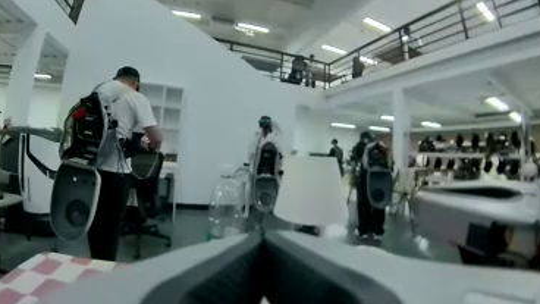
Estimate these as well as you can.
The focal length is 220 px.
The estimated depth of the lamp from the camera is 52 centimeters.
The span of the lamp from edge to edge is 16 centimeters.
